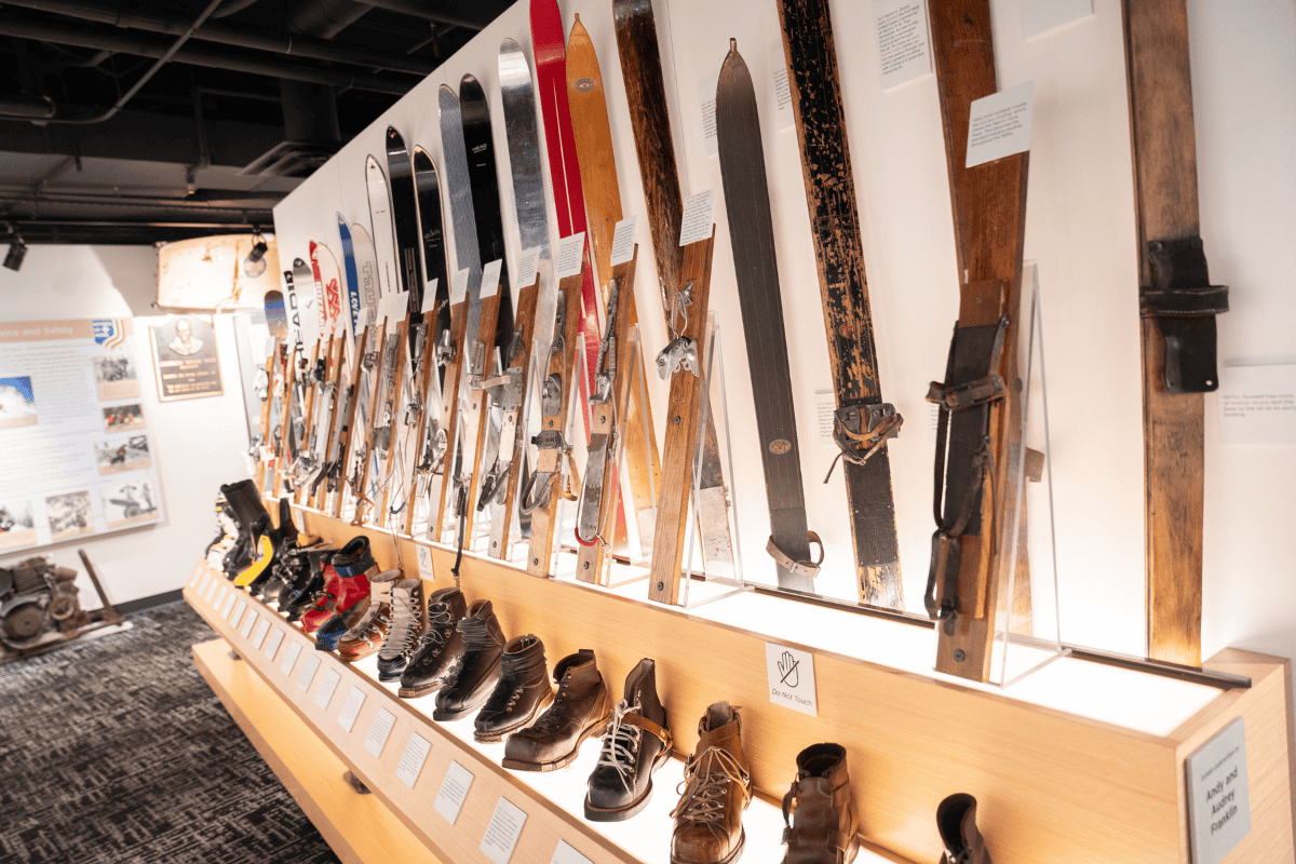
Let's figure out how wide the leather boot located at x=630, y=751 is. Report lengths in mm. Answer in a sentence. The leather boot located at x=630, y=751 has a width of 101 millimetres.
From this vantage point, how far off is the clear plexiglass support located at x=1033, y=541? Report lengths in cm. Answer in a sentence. Looking through the camera, the clear plexiglass support located at x=1033, y=541 is about 136.1 centimetres away.
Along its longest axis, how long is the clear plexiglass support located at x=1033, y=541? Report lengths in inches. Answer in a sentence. The longest side of the clear plexiglass support located at x=1033, y=541 is approximately 22.7 inches.
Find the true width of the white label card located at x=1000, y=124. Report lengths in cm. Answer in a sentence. In reality, the white label card located at x=1000, y=124 is 9.2 centimetres wide.
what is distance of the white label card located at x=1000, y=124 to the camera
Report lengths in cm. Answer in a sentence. The distance from the camera to the white label card located at x=1000, y=124 is 123.4 centimetres.
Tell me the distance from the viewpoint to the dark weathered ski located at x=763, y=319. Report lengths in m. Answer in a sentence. The camera sees the dark weathered ski located at x=763, y=319 at a depth of 1.663 metres.
